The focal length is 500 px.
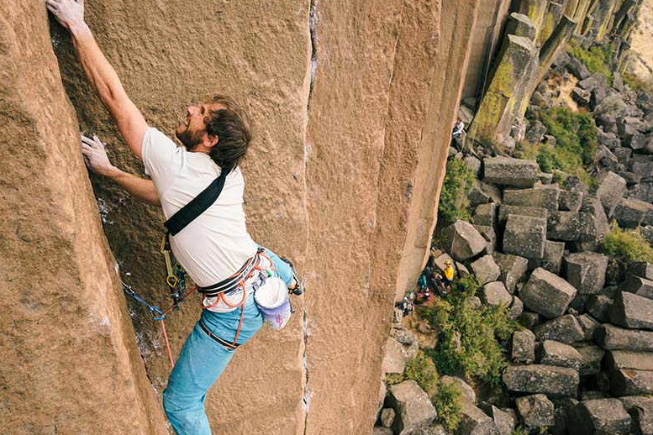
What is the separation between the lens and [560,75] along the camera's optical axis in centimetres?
1391

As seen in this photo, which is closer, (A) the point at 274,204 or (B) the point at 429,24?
(A) the point at 274,204

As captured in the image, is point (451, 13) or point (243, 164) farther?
point (451, 13)

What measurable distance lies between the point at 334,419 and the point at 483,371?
3.76 metres

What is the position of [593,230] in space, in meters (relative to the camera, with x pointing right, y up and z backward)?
(4.64, -0.23, -8.26)

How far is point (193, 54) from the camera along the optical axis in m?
2.09

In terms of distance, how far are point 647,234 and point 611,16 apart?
34.1ft

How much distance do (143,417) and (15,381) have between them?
0.58 m

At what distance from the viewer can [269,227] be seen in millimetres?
2582

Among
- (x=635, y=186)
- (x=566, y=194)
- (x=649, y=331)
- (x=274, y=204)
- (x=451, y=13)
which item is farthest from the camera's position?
(x=635, y=186)

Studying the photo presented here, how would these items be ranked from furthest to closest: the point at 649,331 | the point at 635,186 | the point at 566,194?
the point at 635,186, the point at 566,194, the point at 649,331

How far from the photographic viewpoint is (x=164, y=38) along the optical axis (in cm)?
202

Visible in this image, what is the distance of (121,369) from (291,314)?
988 millimetres

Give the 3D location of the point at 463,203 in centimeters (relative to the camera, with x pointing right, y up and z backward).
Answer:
(240, 24, -854)

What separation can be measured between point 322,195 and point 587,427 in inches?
207

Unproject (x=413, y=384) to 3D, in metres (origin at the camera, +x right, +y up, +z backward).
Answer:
(1.12, -2.12, -6.20)

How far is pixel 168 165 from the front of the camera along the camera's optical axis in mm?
1936

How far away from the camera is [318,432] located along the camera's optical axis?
3.59m

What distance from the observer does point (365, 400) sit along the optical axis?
410cm

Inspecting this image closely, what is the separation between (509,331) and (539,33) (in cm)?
748

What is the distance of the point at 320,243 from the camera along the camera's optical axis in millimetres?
3021

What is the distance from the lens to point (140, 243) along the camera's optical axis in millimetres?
2308

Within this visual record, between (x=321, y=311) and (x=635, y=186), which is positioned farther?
(x=635, y=186)
